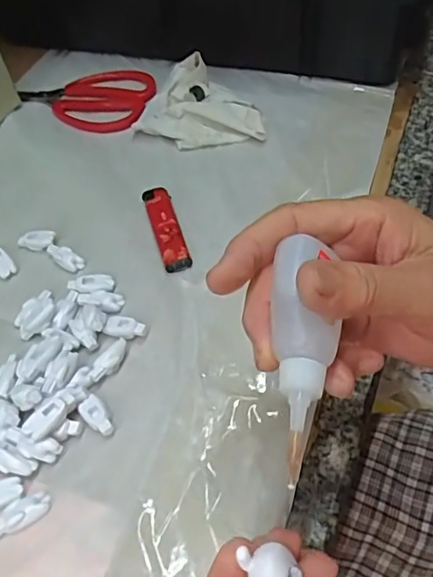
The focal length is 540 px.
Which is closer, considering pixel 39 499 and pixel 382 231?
pixel 382 231

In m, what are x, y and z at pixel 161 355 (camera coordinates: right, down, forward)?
(-0.033, 0.040, 0.325)

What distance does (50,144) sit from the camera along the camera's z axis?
47.1 centimetres

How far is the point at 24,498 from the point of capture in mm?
274

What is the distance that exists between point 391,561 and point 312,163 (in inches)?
11.03

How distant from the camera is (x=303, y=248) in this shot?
0.212 metres

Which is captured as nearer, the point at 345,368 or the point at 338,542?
the point at 345,368

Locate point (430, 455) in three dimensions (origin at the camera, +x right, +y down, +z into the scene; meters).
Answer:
(0.141, 0.110, 0.352)

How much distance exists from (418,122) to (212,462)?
1.106 ft

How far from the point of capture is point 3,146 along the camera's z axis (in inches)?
18.61

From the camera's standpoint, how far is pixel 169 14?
0.488m

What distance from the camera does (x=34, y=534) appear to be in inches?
10.54

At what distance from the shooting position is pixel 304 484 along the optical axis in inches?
11.02

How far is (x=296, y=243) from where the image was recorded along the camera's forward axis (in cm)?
21.4

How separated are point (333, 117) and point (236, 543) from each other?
368mm

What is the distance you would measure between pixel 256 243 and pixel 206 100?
279 millimetres

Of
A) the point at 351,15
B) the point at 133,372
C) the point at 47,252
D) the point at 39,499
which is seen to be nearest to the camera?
the point at 39,499

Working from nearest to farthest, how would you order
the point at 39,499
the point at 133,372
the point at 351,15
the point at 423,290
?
1. the point at 423,290
2. the point at 39,499
3. the point at 133,372
4. the point at 351,15

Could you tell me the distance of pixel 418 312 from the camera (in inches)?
8.09

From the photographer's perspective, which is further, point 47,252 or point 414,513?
point 47,252

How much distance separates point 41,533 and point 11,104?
38.4 cm

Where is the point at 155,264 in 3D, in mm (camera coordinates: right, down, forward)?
(-41, -17, 366)

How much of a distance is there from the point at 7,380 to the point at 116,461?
8.2 cm
